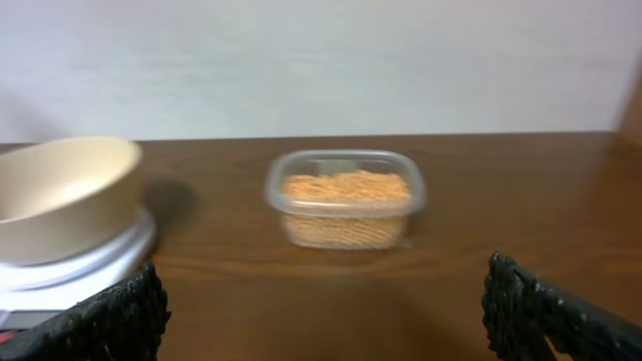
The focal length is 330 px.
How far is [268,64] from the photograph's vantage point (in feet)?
1.821

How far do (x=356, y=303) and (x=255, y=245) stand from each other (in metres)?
0.132

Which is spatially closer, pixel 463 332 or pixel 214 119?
pixel 463 332

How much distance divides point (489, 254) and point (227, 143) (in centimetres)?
46.0

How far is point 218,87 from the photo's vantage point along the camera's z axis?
575mm

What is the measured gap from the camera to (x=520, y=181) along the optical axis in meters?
0.462

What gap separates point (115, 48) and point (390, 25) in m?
0.460

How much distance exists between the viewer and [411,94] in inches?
22.82

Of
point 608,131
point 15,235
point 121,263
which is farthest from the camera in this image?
point 608,131

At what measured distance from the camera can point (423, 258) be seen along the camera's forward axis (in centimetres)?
33.9

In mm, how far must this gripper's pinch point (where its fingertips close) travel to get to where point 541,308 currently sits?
55

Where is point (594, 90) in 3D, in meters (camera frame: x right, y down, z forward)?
(0.493, -0.157, 0.575)

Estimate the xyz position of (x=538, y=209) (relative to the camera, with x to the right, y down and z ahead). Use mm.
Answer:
(274, 38, 402)

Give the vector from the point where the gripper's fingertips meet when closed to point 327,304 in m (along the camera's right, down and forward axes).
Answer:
(0.009, 0.079, 0.199)

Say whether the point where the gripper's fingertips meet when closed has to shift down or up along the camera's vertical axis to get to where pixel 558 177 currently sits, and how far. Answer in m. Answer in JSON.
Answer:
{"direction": "up", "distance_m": 0.036}

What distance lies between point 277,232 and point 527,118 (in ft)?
1.703

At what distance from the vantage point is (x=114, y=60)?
55.3 centimetres

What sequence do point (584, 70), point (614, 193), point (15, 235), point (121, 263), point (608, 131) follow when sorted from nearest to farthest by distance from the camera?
1. point (15, 235)
2. point (121, 263)
3. point (614, 193)
4. point (584, 70)
5. point (608, 131)

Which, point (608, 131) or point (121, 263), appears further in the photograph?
point (608, 131)

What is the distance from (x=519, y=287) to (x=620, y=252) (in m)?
0.375

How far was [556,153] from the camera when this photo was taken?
529mm

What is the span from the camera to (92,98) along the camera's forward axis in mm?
585

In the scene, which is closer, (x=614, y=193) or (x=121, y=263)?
(x=121, y=263)

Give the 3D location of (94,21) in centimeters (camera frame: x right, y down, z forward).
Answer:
(-36.3, -25.5, 52.3)

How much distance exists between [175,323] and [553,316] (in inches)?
11.55

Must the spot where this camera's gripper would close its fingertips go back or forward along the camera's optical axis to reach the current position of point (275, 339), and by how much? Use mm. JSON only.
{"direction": "forward", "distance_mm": 171}

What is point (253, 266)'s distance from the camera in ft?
1.106
